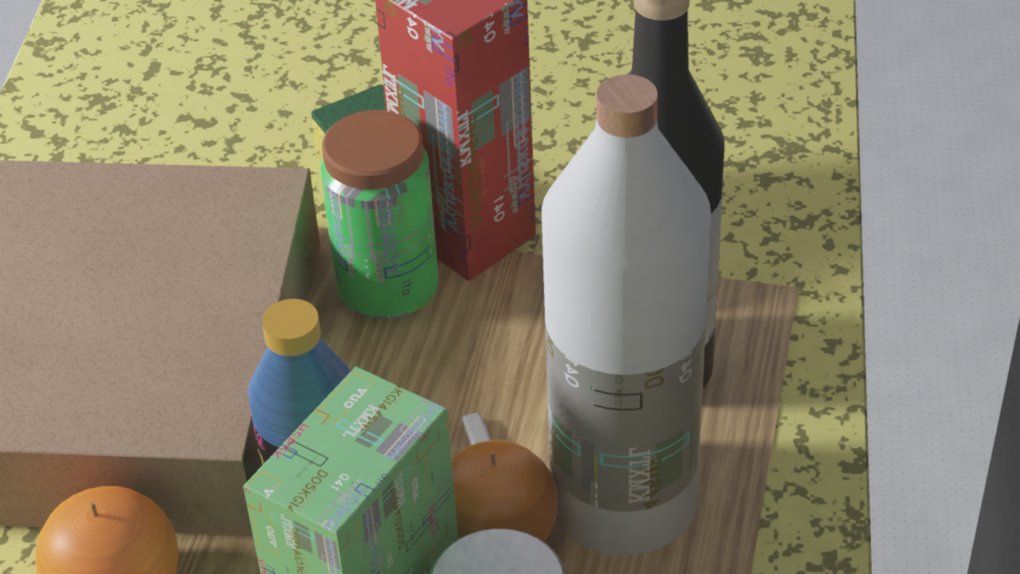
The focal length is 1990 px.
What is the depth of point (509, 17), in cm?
122.2
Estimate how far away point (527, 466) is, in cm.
113.7
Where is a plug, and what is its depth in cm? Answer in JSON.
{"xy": [476, 428], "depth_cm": 123.1}
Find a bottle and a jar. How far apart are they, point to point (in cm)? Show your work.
Bottle: pixel (625, 328), depth ≈ 103.5 cm
Jar: pixel (379, 214), depth ≈ 124.1 cm
Gap across the image ≈ 15.7 cm
Depth gap = 124.1 − 103.5 = 20.6 cm
Distance = √(gap across the image² + depth gap²) = √(15.7² + 20.6²) = 25.9 cm
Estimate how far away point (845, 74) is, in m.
1.481
